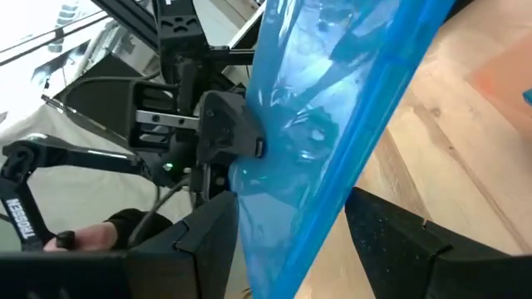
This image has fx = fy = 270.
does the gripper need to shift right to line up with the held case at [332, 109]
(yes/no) yes
